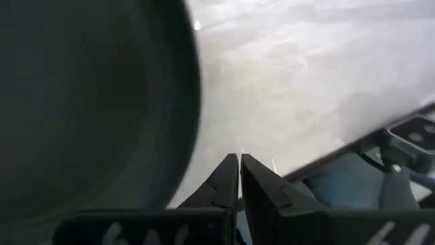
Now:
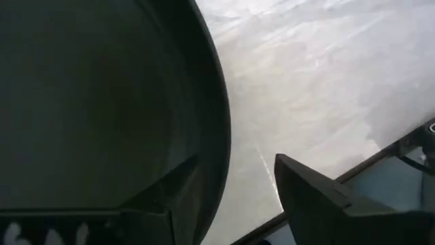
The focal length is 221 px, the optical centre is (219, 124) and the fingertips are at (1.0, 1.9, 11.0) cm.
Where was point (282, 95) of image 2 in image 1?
[265, 91]
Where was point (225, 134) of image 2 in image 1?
[195, 115]
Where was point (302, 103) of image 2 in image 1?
[282, 100]
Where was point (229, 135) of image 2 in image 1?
[199, 114]
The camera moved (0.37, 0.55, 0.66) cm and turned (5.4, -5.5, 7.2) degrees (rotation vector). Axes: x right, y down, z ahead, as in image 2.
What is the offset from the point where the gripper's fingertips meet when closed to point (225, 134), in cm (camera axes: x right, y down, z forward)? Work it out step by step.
Match in image 1: (195, 115)
Lens distortion: small
Corrected for the turn = (195, 115) rotated by (-5.4, 5.5, -7.2) degrees = (217, 138)
Parallax in x = 217 - 225 = -8 px, too small to triangulate
Depth by eye ≈ 14.6 cm
Right of the camera = (x - centre x) × depth / focal length = (225 - 219) × 14.6 / 221 = 0.4 cm
Down from the camera = (y - centre y) × depth / focal length = (134 - 124) × 14.6 / 221 = 0.7 cm
From the fingertips = (right, down, depth) - fingertips = (0.4, 0.7, 14.6) - (1.0, 1.9, 11.0) = (-0.6, -1.2, 3.6) cm
Between the fingers? no
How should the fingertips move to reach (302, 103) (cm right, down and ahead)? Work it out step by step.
Match in image 1: (282, 100)
Lens distortion: small
Corrected for the turn = (282, 100) rotated by (-5.4, 5.5, -7.2) degrees = (303, 111)
Parallax in y = 111 - 103 = 8 px, too small to triangulate
Depth by eye ≈ 17.2 cm
Right of the camera = (x - centre x) × depth / focal length = (302 - 219) × 17.2 / 221 = 6.5 cm
Down from the camera = (y - centre y) × depth / focal length = (103 - 124) × 17.2 / 221 = -1.6 cm
From the fingertips = (right, down, depth) - fingertips = (6.5, -1.6, 17.2) - (1.0, 1.9, 11.0) = (5.5, -3.5, 6.2) cm
Between the fingers? no
